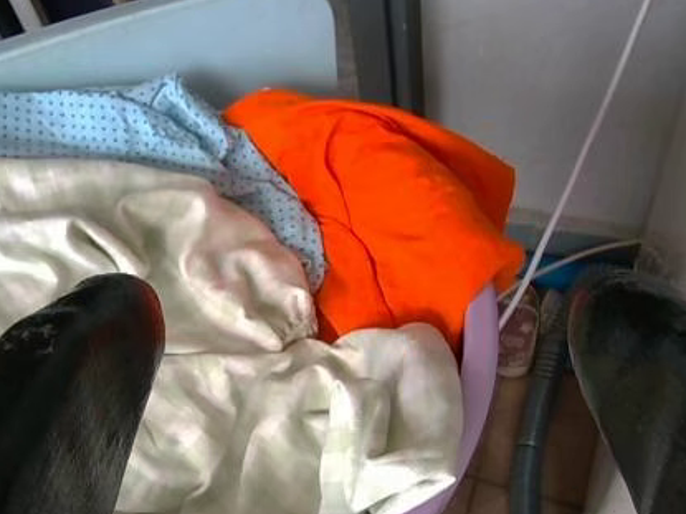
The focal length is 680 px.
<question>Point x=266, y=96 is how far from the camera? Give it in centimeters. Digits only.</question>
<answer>41</answer>
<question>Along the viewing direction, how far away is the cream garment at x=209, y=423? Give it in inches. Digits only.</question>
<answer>12</answer>
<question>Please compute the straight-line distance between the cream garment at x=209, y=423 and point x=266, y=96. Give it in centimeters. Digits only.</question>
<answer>21</answer>
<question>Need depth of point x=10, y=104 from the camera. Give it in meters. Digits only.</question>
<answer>0.39</answer>
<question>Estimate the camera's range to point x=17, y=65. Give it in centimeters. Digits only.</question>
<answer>41</answer>
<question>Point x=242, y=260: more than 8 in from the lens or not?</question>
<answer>yes</answer>
